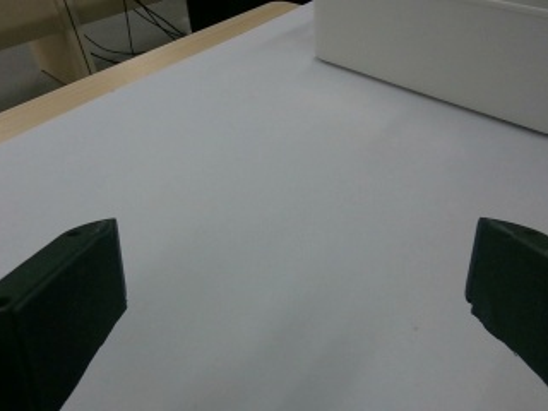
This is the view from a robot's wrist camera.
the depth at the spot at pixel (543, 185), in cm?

about 28.1 centimetres

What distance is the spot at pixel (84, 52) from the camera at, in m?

about 1.561 metres

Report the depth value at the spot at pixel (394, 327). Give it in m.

about 0.201 metres

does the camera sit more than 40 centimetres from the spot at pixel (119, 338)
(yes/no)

no

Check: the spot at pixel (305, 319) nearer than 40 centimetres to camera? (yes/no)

yes

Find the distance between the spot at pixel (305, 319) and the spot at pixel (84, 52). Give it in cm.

about 174.3 centimetres

